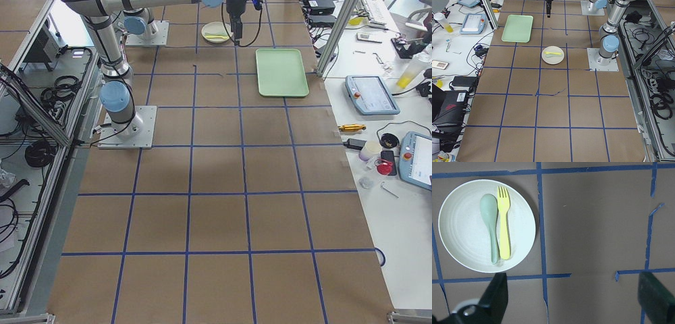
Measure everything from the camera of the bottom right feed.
Is the yellow fork near (503, 225) left or right of the robot hand?
left
Along the approach direction, how far must the gripper still advance to reach the yellow fork near (503, 225)? I need it in millimeters. A rough figure will do. Number only.
301
